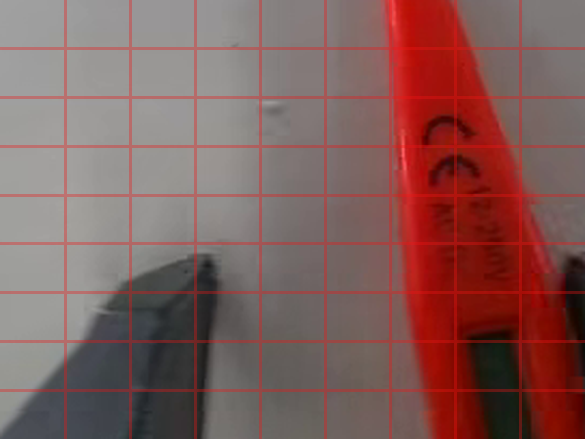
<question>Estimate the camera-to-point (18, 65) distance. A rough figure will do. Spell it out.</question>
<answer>Eleven centimetres.</answer>
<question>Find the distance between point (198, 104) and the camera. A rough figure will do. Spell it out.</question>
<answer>Eleven centimetres.</answer>
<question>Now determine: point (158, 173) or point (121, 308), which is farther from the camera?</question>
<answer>Point (158, 173).</answer>
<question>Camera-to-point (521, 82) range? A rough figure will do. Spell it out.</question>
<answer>Eleven centimetres.</answer>
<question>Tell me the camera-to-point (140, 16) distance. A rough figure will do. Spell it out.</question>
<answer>Eleven centimetres.</answer>
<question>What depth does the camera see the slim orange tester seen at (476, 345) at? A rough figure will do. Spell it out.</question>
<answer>Ten centimetres.</answer>
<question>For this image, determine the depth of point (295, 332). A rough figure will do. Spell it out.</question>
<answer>Ten centimetres.</answer>
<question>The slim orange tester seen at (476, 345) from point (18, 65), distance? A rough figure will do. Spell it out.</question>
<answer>Seven centimetres.</answer>
